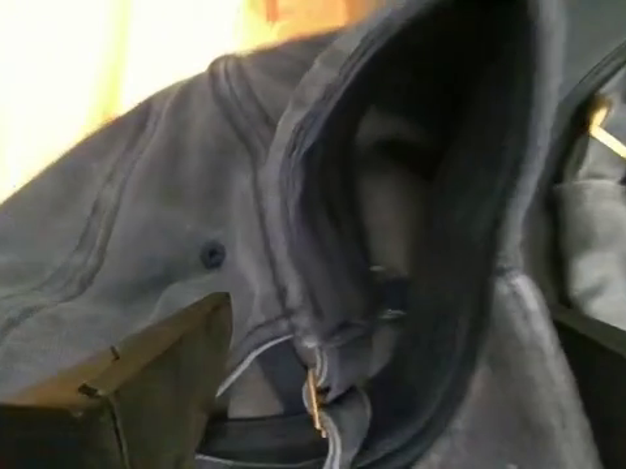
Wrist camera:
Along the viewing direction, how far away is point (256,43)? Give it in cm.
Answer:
Looks like 16.6cm.
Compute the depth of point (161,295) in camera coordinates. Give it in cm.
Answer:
Approximately 15.1cm.
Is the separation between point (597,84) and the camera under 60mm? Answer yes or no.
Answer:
No.
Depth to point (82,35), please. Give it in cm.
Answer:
17.2cm or so.
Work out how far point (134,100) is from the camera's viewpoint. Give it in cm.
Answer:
It's about 16.8cm away.
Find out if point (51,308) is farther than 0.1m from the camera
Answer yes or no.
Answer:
Yes.
